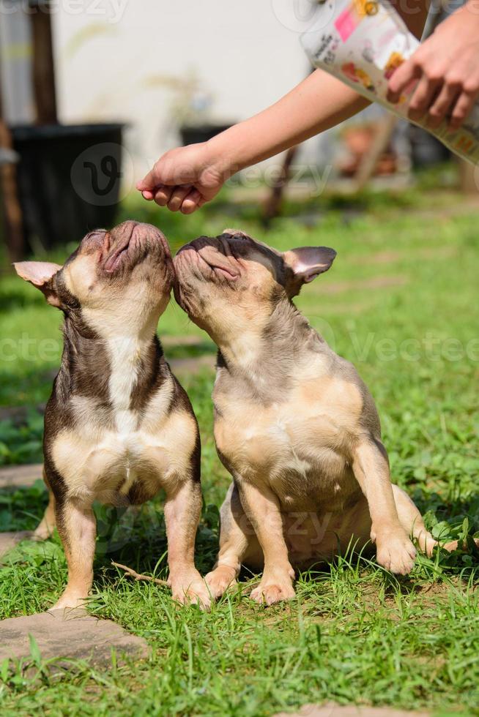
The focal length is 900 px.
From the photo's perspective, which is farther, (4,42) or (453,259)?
(4,42)

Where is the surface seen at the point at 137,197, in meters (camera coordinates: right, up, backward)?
(-1.76, 2.77, -15.44)

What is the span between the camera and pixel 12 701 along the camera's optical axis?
2455mm

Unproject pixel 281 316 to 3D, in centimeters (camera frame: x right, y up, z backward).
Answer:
(16, 16, -330)

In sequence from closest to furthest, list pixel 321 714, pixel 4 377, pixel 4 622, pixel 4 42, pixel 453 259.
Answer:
pixel 321 714 < pixel 4 622 < pixel 4 377 < pixel 453 259 < pixel 4 42

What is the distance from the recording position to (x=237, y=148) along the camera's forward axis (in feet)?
10.1

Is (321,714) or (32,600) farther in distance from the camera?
(32,600)

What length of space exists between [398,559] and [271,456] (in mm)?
572

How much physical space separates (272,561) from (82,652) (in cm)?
76

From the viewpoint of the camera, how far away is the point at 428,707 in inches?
87.8

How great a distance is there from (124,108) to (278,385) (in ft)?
50.8

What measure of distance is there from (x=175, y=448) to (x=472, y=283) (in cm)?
642

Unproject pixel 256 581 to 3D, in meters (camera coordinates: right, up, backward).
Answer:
(0.06, -0.82, -3.29)

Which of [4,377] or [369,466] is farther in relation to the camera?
[4,377]

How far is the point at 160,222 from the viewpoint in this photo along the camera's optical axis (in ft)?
42.7

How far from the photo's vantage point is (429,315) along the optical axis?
24.9 ft

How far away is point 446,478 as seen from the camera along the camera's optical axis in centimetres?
402

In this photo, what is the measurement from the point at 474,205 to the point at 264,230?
3661mm

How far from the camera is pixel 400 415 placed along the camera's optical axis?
483 cm

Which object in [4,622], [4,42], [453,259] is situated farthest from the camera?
[4,42]

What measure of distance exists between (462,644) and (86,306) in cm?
168

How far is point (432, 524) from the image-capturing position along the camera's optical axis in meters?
3.42

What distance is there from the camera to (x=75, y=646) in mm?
2705
